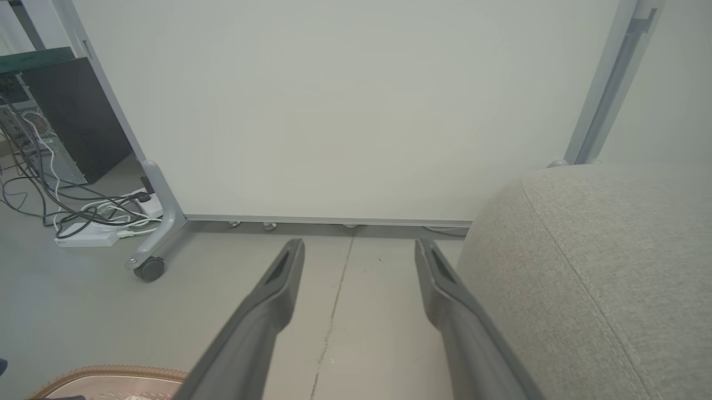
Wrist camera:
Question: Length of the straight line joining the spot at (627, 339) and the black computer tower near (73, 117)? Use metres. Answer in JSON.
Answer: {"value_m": 1.754}

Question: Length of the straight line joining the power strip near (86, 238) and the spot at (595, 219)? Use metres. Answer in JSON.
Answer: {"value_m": 1.174}

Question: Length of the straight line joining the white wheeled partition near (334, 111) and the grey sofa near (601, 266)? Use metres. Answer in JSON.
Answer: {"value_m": 0.496}

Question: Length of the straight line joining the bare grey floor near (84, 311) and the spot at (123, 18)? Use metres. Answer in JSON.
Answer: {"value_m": 0.630}

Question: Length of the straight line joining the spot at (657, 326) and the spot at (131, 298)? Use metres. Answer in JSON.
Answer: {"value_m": 0.866}

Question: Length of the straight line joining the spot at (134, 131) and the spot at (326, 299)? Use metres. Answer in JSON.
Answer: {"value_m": 0.594}

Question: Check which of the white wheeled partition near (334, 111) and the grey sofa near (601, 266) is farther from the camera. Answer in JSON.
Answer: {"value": "white wheeled partition"}

